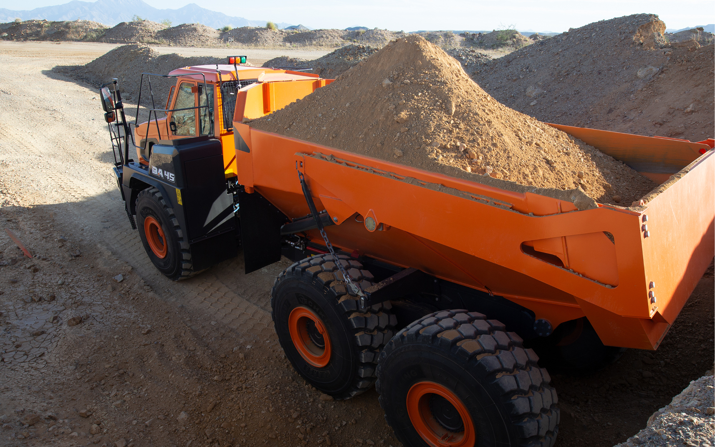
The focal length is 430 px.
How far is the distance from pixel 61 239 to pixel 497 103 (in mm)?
6063

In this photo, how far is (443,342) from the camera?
8.07 ft

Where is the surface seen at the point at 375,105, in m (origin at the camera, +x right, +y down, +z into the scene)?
(0.13, -0.89, 3.21)

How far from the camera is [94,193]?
25.6ft

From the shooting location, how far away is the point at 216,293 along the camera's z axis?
5.12m

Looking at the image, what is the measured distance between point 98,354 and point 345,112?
3.23 m

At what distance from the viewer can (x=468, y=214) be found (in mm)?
2424

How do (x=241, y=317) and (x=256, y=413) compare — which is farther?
(x=241, y=317)

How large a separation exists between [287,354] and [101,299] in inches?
104

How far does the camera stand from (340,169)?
2967mm

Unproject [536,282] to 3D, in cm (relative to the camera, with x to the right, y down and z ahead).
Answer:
(106, 35, 253)

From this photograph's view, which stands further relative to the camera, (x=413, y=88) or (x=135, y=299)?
(x=135, y=299)

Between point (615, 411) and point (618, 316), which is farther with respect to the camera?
point (615, 411)

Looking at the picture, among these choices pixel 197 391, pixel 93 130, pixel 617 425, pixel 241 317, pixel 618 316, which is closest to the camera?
pixel 618 316

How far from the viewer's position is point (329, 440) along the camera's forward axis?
322cm

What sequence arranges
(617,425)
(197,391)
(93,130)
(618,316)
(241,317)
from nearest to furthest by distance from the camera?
1. (618,316)
2. (617,425)
3. (197,391)
4. (241,317)
5. (93,130)

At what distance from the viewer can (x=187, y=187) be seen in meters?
4.54

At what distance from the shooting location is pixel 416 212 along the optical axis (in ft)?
8.63

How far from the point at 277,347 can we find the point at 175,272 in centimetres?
184

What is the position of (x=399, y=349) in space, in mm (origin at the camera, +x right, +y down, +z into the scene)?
(263, 787, 2668)

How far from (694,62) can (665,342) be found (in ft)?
26.2

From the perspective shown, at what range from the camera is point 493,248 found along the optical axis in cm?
238

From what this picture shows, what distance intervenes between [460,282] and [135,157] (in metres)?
8.58
